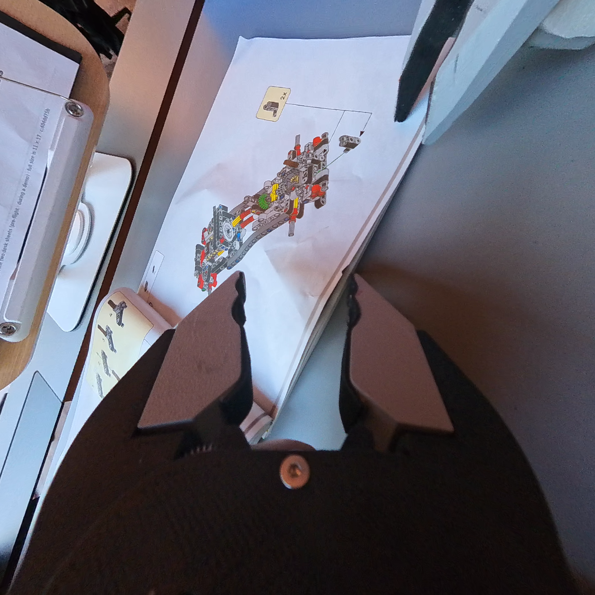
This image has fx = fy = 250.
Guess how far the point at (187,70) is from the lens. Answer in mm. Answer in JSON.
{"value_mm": 273}
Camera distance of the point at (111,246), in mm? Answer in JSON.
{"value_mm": 296}
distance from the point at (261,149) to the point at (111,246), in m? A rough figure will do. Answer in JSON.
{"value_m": 0.22}
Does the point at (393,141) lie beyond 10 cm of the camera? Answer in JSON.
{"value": true}
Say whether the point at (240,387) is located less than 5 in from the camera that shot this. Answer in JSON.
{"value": true}
